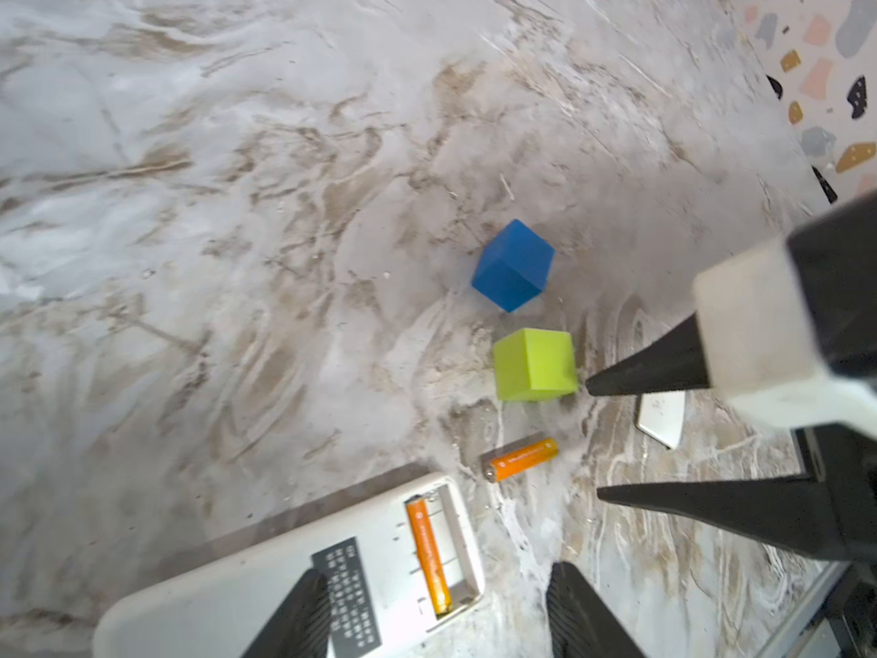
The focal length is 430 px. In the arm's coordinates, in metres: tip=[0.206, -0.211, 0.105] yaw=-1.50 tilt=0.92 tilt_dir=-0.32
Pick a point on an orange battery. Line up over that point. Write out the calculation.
Orange battery: at (418, 510)
Spot straight below the gripper: (337, 567)
Offset right in the picture ~ 0.032 m
Offset up in the picture ~ 0.019 m
Picture right, in the arm's axes = (cos(yaw), sin(yaw)) = (cos(-1.50), sin(-1.50)) = (0.071, -0.997)
Picture up, in the arm's axes = (-sin(yaw), cos(yaw)) = (0.997, 0.071)
Move = offset right * picture right + offset up * picture up = 0.032 * (0.071, -0.997) + 0.019 * (0.997, 0.071) = (0.021, -0.031) m
Target = tip + move = (0.206, -0.211) + (0.021, -0.031) = (0.227, -0.242) m
Length of the move = sqrt(0.021**2 + (-0.031)**2) = 0.037 m
Lined up to begin with (within 0.02 m)? 0.037 >= 0.02, so no
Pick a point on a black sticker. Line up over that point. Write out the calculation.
Black sticker: at (353, 622)
Spot straight below the gripper: (337, 567)
Offset right in the picture ~ 0.008 m
Offset up in the picture ~ -0.018 m
Picture right, in the arm's axes = (cos(yaw), sin(yaw)) = (cos(-1.50), sin(-1.50)) = (0.071, -0.997)
Picture up, in the arm's axes = (-sin(yaw), cos(yaw)) = (0.997, 0.071)
Move = offset right * picture right + offset up * picture up = 0.008 * (0.071, -0.997) + (-0.018) * (0.997, 0.071) = (-0.017, -0.009) m
Target = tip + move = (0.206, -0.211) + (-0.017, -0.009) = (0.189, -0.220) m
Length of the move = sqrt((-0.017)**2 + (-0.009)**2) = 0.019 m
Lined up to begin with (within 0.02 m)? 0.019 < 0.02, so yes
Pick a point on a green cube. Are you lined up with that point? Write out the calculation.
Green cube: at (534, 357)
Spot straight below the gripper: (337, 567)
Offset right in the picture ~ 0.087 m
Offset up in the picture ~ 0.085 m
Picture right, in the arm's axes = (cos(yaw), sin(yaw)) = (cos(-1.50), sin(-1.50)) = (0.071, -0.997)
Picture up, in the arm's axes = (-sin(yaw), cos(yaw)) = (0.997, 0.071)
Move = offset right * picture right + offset up * picture up = 0.087 * (0.071, -0.997) + 0.085 * (0.997, 0.071) = (0.091, -0.081) m
Target = tip + move = (0.206, -0.211) + (0.091, -0.081) = (0.297, -0.292) m
Length of the move = sqrt(0.091**2 + (-0.081)**2) = 0.122 m
Lined up (within 0.02 m)? 0.122 >= 0.02, so no
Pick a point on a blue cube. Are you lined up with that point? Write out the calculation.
Blue cube: at (512, 268)
Spot straight below the gripper: (337, 567)
Offset right in the picture ~ 0.077 m
Offset up in the picture ~ 0.128 m
Picture right, in the arm's axes = (cos(yaw), sin(yaw)) = (cos(-1.50), sin(-1.50)) = (0.071, -0.997)
Picture up, in the arm's axes = (-sin(yaw), cos(yaw)) = (0.997, 0.071)
Move = offset right * picture right + offset up * picture up = 0.077 * (0.071, -0.997) + 0.128 * (0.997, 0.071) = (0.133, -0.068) m
Target = tip + move = (0.206, -0.211) + (0.133, -0.068) = (0.339, -0.279) m
Length of the move = sqrt(0.133**2 + (-0.068)**2) = 0.149 m
Lined up (within 0.02 m)? 0.149 >= 0.02, so no
